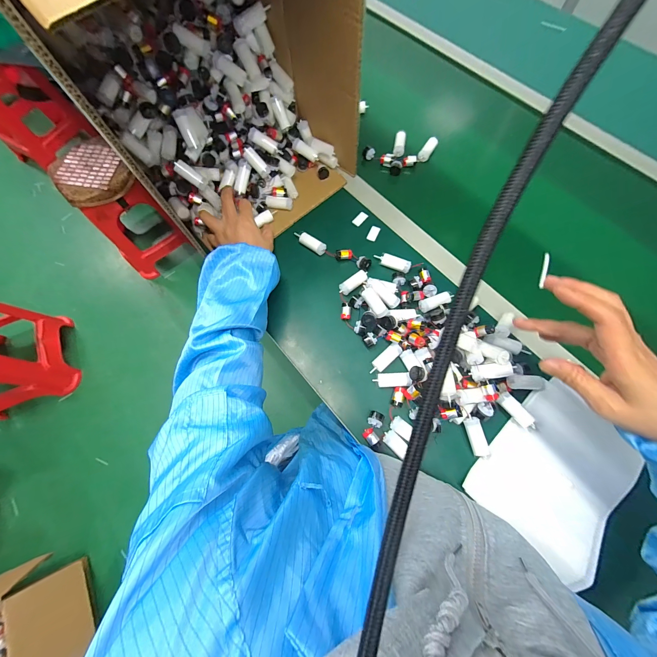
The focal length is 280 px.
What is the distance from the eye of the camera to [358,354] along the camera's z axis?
0.444 metres

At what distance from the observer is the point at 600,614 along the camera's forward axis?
0.769 feet

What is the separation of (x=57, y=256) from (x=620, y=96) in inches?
90.58

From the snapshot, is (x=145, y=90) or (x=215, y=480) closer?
(x=215, y=480)

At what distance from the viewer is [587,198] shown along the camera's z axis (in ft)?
2.012

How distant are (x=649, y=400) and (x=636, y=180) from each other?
1.922ft

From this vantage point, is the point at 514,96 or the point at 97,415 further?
the point at 97,415

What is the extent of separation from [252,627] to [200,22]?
2.220ft

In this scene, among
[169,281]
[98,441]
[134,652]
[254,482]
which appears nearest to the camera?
[134,652]

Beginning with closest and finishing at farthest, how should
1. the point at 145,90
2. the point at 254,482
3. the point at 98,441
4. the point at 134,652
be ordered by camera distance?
the point at 134,652 → the point at 254,482 → the point at 145,90 → the point at 98,441

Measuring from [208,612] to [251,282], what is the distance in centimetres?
34.5

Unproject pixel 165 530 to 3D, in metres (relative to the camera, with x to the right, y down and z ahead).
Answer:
(-0.103, 0.128, 0.179)

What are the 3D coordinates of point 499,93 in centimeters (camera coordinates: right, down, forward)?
(40.0, -54.8, 65.8)

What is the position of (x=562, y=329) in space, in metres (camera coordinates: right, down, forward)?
(0.239, 0.001, 0.288)

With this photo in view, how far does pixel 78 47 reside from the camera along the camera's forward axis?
1.199 feet

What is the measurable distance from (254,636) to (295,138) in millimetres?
652

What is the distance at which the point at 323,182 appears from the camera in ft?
1.808

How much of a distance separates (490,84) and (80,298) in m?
1.753

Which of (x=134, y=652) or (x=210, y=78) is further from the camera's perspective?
(x=210, y=78)

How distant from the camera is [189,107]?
439mm

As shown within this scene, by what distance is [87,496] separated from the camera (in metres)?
1.067

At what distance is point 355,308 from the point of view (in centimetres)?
46.8

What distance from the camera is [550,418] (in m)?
0.404
